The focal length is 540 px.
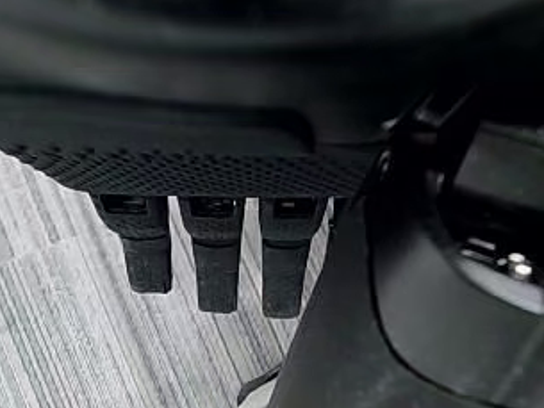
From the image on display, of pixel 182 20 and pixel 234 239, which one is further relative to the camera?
pixel 234 239

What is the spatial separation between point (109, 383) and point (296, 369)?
0.596 metres

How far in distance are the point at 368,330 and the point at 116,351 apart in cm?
60.9

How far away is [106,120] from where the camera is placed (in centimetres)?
6.7

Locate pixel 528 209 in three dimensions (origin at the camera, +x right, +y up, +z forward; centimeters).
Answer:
(2.8, -0.1, 6.1)

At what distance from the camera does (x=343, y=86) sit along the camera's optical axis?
60 millimetres

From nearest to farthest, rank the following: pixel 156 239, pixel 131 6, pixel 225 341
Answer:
pixel 131 6
pixel 156 239
pixel 225 341

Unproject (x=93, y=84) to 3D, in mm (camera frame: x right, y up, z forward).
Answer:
(-19, 13, 61)

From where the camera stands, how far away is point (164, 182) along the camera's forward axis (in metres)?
0.085

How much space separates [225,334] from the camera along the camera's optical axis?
637mm

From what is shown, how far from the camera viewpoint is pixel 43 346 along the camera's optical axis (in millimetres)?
612

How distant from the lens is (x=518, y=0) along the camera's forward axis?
5.2 centimetres

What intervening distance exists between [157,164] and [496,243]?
0.047m

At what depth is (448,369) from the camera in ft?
0.199

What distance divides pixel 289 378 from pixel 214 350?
575mm

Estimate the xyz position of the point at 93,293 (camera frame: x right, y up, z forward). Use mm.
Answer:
(-214, -106, 633)

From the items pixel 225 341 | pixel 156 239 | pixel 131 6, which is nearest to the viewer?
pixel 131 6

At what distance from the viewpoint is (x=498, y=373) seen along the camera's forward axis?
0.059 metres

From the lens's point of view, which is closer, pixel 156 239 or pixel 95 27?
pixel 95 27

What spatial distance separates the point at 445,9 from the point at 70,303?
2.109 ft

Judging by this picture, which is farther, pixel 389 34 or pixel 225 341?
pixel 225 341

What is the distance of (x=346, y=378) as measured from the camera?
0.068 meters
